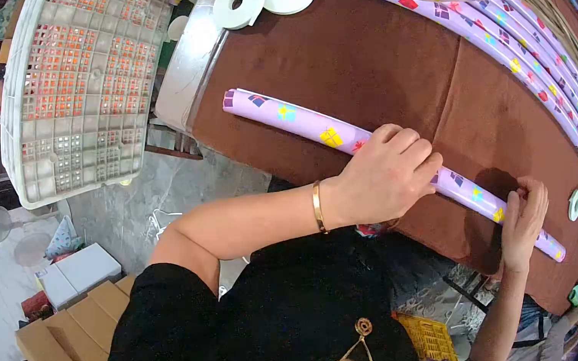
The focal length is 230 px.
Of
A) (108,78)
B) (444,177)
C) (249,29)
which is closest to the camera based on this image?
(444,177)

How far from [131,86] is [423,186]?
2.364 ft

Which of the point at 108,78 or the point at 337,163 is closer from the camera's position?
the point at 337,163

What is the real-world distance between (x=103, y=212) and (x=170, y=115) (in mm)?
1889

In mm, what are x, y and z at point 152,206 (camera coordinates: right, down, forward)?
(-869, 173, 1313)

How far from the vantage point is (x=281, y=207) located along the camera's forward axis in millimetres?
255

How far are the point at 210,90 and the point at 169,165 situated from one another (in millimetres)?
1085

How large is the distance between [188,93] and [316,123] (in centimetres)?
19.2

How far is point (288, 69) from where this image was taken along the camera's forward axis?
0.881 feet

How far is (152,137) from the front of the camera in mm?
1196

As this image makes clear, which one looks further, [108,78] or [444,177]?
[108,78]

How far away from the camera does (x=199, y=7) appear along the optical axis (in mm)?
271

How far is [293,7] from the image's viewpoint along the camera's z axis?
0.243 meters

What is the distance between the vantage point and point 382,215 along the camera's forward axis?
22.5cm

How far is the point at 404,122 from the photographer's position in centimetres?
25.1

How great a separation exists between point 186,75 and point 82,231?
2.490 metres

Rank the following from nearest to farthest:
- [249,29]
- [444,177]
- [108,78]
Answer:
[444,177]
[249,29]
[108,78]

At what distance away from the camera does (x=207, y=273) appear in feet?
0.801

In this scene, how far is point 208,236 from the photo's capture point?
0.266 m

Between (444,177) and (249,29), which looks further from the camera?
(249,29)

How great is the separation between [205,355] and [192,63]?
1.489 ft

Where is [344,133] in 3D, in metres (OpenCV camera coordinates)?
(0.061, -0.051, 0.245)

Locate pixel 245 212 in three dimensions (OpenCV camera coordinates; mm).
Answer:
(-48, 37, 261)
